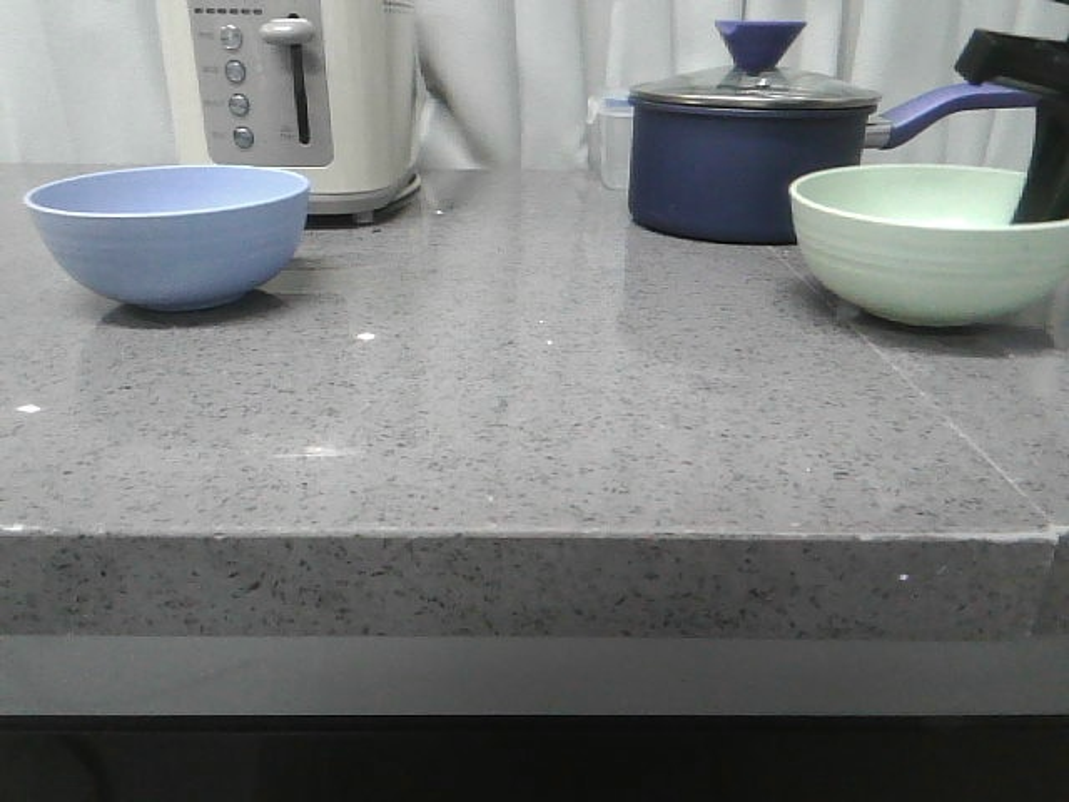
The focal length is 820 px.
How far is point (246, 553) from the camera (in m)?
0.246
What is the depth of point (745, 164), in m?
0.523
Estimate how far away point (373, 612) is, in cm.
25.4
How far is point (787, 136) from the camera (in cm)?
51.7
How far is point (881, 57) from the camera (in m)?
0.784
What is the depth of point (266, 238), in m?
0.399
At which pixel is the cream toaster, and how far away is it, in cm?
(319, 94), 54.3 cm
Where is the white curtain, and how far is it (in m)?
(501, 84), 0.837 m
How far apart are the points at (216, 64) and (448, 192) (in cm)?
39.4
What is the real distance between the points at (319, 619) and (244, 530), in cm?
3.7
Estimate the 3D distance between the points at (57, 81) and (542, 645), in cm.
79.8
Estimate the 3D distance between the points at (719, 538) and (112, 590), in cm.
18.4
